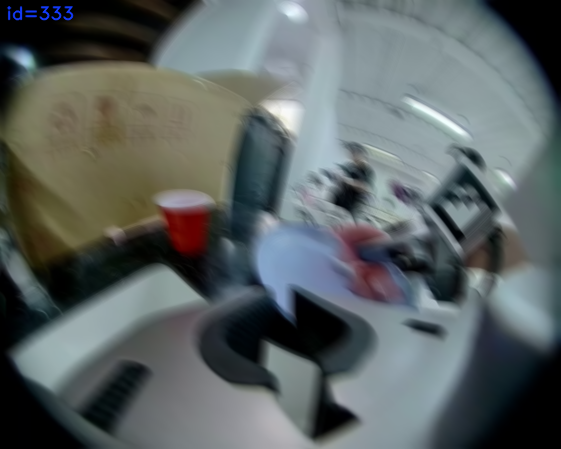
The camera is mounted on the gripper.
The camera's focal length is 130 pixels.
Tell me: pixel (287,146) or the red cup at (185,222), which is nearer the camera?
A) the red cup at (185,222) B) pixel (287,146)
A
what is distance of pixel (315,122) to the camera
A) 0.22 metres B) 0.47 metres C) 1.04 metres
C
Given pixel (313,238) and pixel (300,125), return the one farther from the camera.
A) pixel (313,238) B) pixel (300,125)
B
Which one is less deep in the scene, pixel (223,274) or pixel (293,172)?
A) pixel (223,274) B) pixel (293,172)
A
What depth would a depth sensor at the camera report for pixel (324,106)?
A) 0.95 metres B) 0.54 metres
A
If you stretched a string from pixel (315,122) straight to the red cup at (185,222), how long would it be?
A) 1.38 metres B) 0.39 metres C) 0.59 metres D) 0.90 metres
A
